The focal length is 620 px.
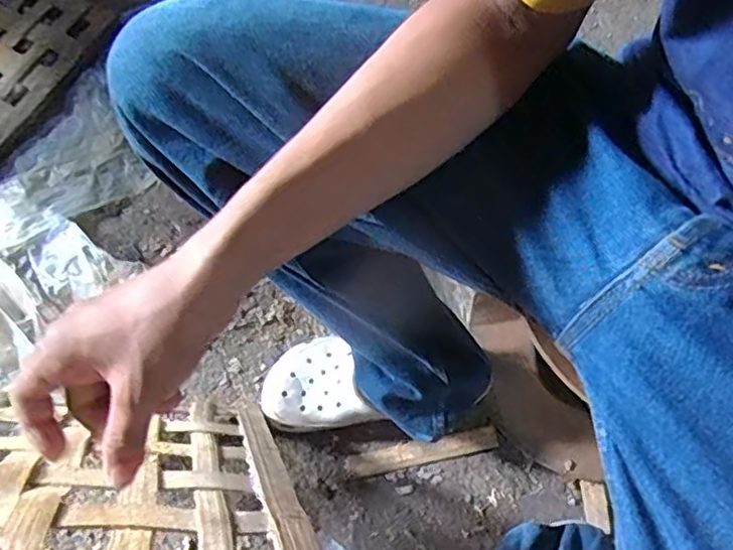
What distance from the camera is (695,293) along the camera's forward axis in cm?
32.4

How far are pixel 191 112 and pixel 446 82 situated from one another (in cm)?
16.1

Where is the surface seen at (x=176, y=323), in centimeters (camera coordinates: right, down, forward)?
(-9.7, 2.5, 31.8)

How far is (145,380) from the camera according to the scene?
1.039 ft

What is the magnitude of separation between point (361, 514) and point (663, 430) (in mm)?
437

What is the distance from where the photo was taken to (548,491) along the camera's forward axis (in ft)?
2.294

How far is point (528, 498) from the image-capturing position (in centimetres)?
69.7

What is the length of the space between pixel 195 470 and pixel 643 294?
37.5 cm

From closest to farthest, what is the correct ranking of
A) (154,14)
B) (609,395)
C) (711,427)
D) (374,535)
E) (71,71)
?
(711,427) → (609,395) → (154,14) → (374,535) → (71,71)

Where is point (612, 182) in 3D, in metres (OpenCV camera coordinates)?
(0.143, -0.053, 0.360)

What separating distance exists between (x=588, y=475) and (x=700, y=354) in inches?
16.63

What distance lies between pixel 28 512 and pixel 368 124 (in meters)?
0.326

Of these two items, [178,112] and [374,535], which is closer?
[178,112]

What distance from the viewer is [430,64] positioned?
34.3cm

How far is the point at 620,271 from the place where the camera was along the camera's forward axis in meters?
0.347

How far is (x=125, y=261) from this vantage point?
0.790 metres

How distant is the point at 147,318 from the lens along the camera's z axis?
0.314 m

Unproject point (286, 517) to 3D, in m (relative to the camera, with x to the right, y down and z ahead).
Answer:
(-0.057, 0.173, 0.445)

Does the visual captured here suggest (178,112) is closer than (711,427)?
No

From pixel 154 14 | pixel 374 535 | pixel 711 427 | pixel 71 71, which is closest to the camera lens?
pixel 711 427

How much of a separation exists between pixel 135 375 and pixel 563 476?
1.785ft

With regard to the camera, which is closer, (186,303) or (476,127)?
(186,303)

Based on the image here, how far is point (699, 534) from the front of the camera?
0.296 m
